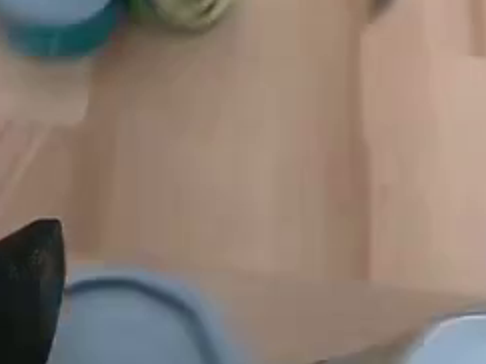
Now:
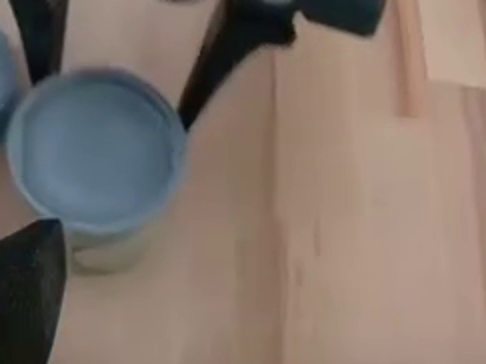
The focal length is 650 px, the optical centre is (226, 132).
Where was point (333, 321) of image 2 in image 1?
[417, 237]
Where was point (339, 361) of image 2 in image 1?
[424, 275]
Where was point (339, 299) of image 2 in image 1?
[423, 217]
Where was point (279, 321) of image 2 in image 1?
[365, 233]
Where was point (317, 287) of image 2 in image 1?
[401, 204]
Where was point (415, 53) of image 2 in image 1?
out of view
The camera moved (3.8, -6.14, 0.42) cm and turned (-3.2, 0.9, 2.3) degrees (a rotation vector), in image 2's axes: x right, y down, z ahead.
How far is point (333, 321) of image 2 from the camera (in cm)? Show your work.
Match in image 1: (417, 237)
Lens distortion: small
With the camera's turn undone = (417, 237) rotated by (3.2, -0.9, -2.3) degrees = (408, 192)
Disparity in y = 192 - 321 = -129 px
Pixels from centre = 192 - 132 = 60 px
Depth = (focal length * move down - pixels from centre * move ahead) / disparity = (650 * (-6.14) - 60 * 0.42) / (-129) = (-3991 - 25.2) / (-129) = -4016.2 / (-129) = 31.1 cm
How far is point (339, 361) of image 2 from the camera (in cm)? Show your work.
Match in image 1: (424, 275)
Lens distortion: small
With the camera's turn undone = (424, 275) rotated by (3.2, -0.9, -2.3) degrees = (416, 229)
Disparity in y = 229 - 361 = -132 px
Pixels from centre = 229 - 132 = 97 px
Depth = (focal length * move down - pixels from centre * move ahead) / disparity = (650 * (-6.14) - 97 * 0.42) / (-132) = (-3991 - 40.74) / (-132) = -4031.74 / (-132) = 30.5 cm
